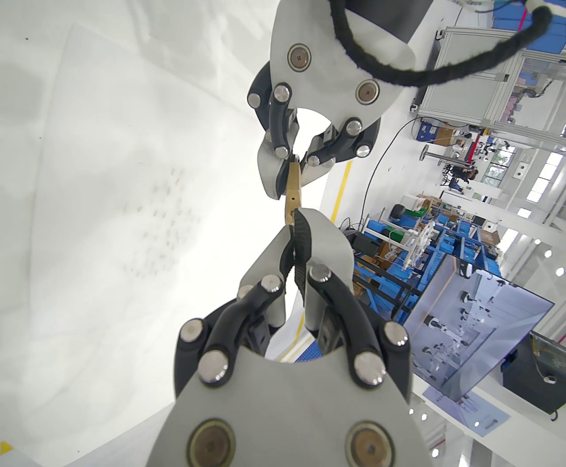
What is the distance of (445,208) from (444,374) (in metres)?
5.566

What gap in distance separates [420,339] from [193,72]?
2682mm

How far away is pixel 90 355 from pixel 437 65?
11.851 ft

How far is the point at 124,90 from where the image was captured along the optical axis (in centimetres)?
17.7

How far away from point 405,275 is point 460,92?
2.287 meters

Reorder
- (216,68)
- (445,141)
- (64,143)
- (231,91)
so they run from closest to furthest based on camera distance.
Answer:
(64,143)
(216,68)
(231,91)
(445,141)

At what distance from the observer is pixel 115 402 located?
32.2cm

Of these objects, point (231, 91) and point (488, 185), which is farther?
point (488, 185)

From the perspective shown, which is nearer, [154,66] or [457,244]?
[154,66]

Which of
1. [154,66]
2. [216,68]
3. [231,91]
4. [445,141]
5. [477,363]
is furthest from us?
[445,141]

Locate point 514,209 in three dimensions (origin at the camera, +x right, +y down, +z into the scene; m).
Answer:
(6.297, -0.387, 5.405)

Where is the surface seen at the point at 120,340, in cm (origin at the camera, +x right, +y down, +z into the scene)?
(-23.5, 16.7, 27.9)

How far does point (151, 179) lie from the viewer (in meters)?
0.224

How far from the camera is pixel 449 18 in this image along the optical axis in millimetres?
2416

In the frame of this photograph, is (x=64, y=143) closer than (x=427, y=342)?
Yes

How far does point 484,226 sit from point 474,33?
537.1 centimetres

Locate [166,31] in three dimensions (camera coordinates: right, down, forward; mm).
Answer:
(-111, -179, 179)

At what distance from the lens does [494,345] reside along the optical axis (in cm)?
167.0

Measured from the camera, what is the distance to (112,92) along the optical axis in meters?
0.172

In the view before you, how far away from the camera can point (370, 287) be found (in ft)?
7.785

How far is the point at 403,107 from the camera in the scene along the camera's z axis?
2.432m

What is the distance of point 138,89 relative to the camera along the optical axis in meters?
0.184

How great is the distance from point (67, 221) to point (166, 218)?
0.093 m
